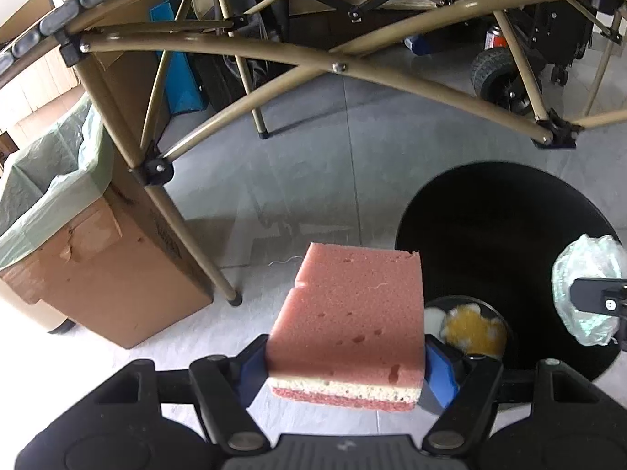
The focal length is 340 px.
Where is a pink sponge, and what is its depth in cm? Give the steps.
Pixel: (350, 314)
Opposite edges: (275, 320), (424, 334)
Size in the image = sqrt((424 - 275)^2 + (334 - 320)^2) = 150 px
Physical size: about 6.6 cm
Depth = focal length * physical size / size in the image = 340 * 6.6 / 150 = 15.0 cm
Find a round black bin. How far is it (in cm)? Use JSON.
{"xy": [487, 226], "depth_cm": 35.9}
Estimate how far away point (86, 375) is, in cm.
49.0
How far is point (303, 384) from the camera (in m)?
0.132
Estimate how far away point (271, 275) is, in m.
0.570
